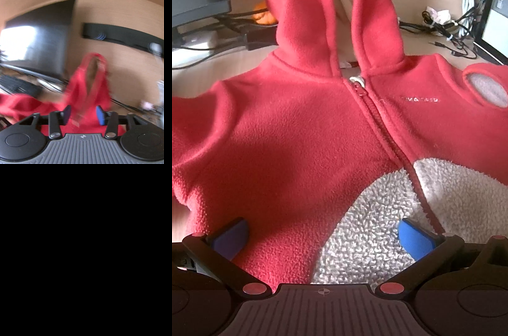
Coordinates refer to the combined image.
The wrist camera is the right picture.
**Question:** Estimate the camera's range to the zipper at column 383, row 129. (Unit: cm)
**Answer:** 22.4 cm

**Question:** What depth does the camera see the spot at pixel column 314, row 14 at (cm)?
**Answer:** 23.2 cm

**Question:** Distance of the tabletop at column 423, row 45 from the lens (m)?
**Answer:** 0.395 m

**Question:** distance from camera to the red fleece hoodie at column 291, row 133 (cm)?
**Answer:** 20.7 cm

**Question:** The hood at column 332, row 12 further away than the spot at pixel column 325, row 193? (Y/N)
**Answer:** Y

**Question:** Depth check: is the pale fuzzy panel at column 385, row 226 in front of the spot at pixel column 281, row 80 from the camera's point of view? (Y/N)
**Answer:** Y

